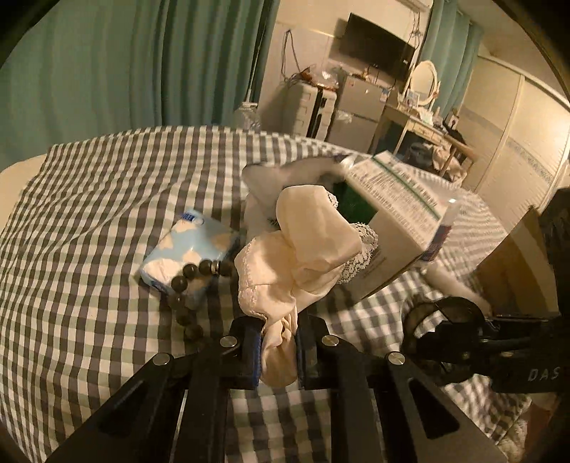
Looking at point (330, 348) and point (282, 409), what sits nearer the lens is point (330, 348).
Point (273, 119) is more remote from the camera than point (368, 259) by 62.6 inches.
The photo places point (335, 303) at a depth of 6.2 inches.
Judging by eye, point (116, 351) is 3.8 inches from the camera.
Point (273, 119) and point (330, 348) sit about 77.9 inches from each other.
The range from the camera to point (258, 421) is 3.7 inches.
